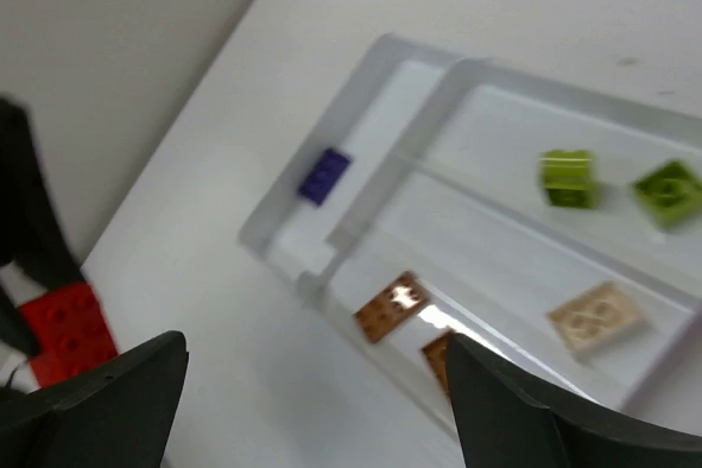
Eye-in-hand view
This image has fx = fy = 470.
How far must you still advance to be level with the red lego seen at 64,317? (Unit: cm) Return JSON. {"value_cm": 5.3}
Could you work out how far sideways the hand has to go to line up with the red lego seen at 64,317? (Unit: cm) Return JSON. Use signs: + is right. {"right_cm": -12.8}
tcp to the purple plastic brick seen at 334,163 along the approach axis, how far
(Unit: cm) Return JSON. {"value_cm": 33.5}
